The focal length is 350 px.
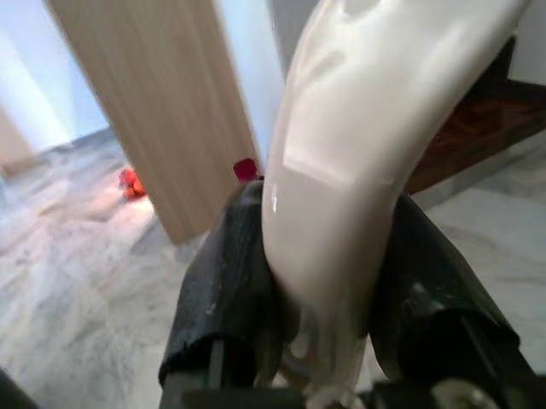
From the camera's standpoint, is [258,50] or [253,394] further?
[258,50]

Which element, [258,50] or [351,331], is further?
[258,50]

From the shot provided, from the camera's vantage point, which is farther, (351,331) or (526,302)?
(526,302)

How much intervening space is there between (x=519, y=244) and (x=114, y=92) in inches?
49.55

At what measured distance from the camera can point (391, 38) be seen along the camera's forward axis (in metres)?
0.077

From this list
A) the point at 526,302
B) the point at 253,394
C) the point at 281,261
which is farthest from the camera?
the point at 526,302

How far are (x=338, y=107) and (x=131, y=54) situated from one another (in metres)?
1.100

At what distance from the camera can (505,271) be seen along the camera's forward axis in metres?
0.918

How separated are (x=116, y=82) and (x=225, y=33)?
14.10 inches

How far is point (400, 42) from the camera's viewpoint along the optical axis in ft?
0.252

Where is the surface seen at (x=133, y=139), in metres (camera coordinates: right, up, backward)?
(-0.458, 0.197, -1.128)

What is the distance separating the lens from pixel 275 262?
0.067 meters

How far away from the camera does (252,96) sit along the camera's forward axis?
3.419ft

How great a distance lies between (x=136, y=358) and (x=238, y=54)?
0.925m

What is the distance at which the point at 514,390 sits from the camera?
8.5 centimetres

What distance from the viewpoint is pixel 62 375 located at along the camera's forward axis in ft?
3.286

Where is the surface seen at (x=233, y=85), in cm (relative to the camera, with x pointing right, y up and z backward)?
(-13.6, 38.4, -116.3)

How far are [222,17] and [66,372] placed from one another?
1.129 metres

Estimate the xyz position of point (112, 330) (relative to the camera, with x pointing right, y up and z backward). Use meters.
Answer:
(-0.513, -0.416, -1.094)

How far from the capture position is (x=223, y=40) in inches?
42.47

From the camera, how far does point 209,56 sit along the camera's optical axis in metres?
1.096

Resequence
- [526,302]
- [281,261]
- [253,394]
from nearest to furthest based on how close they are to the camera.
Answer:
[281,261]
[253,394]
[526,302]

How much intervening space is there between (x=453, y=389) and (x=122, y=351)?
3.710ft
